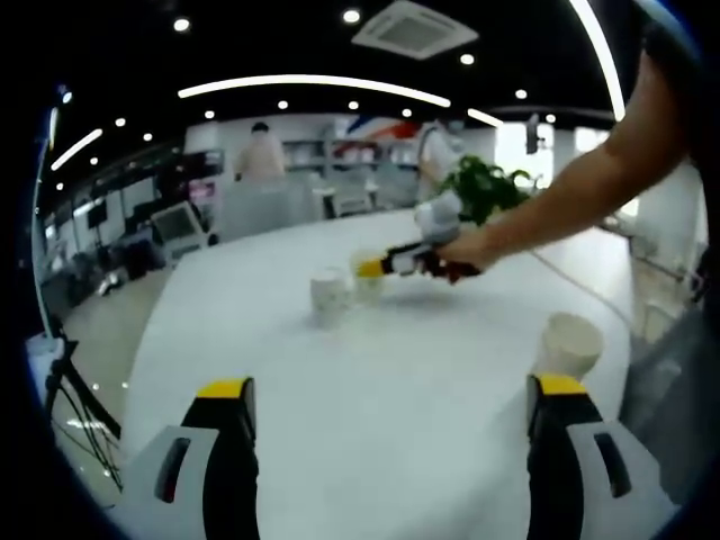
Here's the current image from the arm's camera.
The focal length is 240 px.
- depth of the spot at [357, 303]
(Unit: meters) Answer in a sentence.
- It's roughly 0.439 m from the lens.
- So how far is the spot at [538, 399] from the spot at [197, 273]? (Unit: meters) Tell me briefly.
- About 0.819 m.
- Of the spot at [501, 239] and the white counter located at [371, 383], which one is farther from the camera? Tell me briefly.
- The spot at [501, 239], by depth.
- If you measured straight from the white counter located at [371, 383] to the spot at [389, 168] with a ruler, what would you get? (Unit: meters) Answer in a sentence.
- It's about 5.562 m.
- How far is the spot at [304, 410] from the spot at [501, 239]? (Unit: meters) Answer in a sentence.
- My estimate is 0.352 m.
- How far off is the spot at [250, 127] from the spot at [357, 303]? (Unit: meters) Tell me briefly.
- ~5.141 m
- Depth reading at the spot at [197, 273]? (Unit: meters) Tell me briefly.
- 0.578 m.
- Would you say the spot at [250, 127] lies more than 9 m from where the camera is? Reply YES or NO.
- NO
